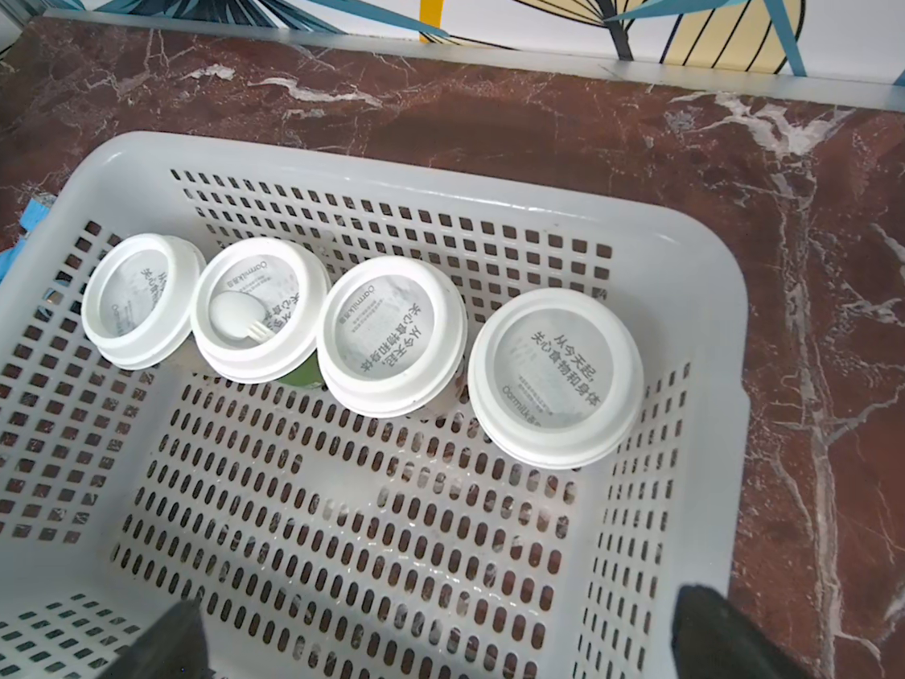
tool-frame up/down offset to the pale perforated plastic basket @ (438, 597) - 16 cm down
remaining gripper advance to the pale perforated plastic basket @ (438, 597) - 12 cm
